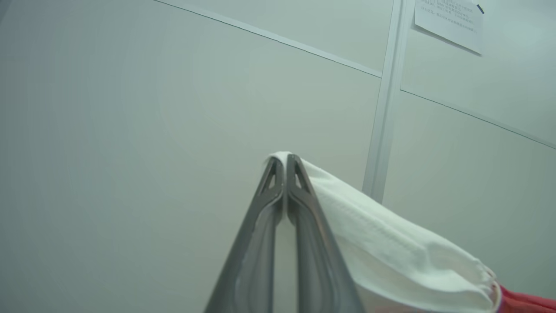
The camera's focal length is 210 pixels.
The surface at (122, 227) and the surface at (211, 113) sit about 0.25 m from each other.
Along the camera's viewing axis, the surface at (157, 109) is 0.38 m out.
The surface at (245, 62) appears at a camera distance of 0.41 m.
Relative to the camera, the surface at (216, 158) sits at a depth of 0.39 m.
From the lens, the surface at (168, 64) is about 0.38 m away.
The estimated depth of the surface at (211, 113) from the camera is 0.39 m.
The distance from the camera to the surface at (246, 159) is 0.40 m.
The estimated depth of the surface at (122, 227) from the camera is 0.35 m.
